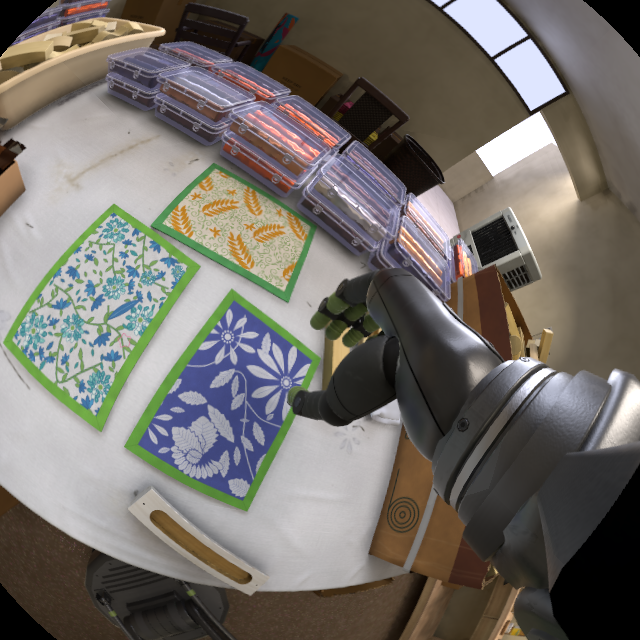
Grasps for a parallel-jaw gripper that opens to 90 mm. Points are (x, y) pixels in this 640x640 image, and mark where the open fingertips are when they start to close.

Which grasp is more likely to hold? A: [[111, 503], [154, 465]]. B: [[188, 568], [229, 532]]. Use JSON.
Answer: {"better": "B", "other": "slips"}

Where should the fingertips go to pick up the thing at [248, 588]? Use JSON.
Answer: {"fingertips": [[184, 560], [218, 531]]}

